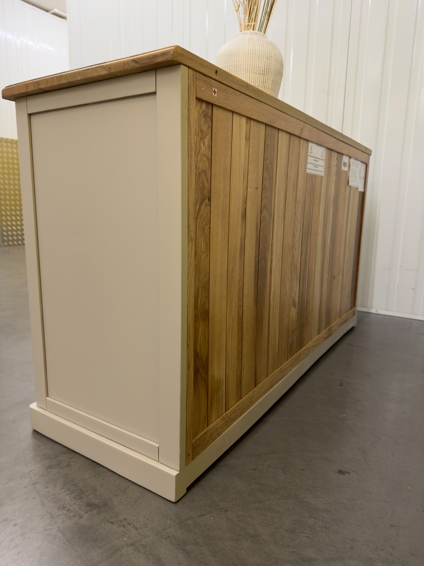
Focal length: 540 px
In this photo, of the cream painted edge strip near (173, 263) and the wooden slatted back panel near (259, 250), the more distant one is the wooden slatted back panel.
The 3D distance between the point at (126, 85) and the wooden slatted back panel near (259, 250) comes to 51 centimeters.
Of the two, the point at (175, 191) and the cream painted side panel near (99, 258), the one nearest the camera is the point at (175, 191).
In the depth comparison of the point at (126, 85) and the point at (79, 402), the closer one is the point at (126, 85).
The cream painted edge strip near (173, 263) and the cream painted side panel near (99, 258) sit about 21 centimeters from each other.
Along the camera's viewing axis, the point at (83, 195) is 116 centimeters out.
